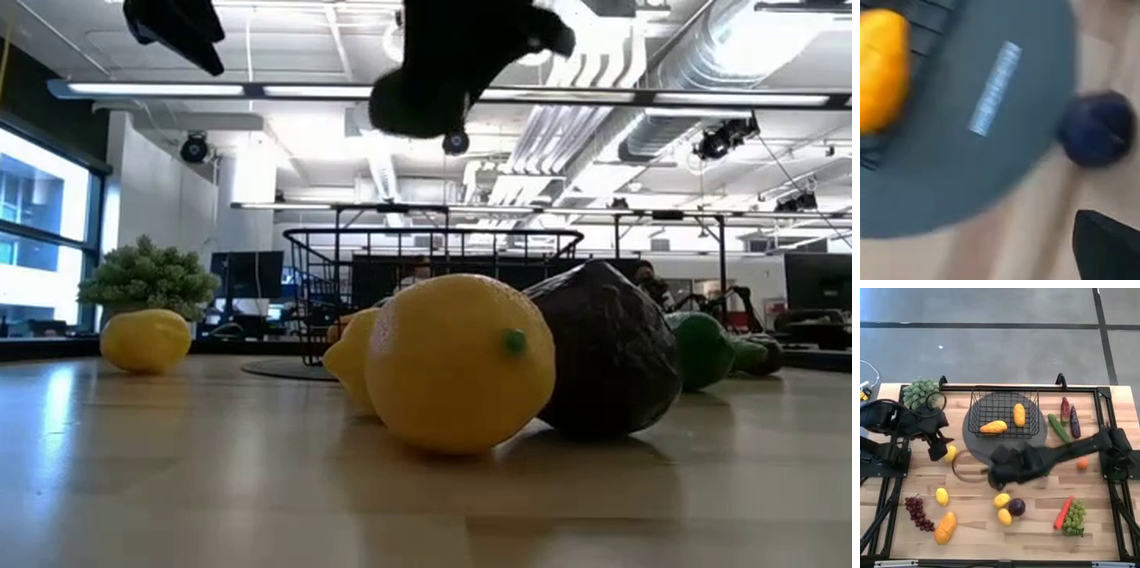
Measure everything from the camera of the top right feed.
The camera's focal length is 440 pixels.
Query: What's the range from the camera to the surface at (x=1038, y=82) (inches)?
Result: 16
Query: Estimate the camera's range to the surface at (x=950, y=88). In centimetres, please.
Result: 40
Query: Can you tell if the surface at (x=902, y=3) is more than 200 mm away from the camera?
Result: Yes
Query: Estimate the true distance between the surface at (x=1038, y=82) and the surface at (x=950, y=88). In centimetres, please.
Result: 8
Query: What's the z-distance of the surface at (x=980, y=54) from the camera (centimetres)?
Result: 41
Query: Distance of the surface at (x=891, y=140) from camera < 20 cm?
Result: No
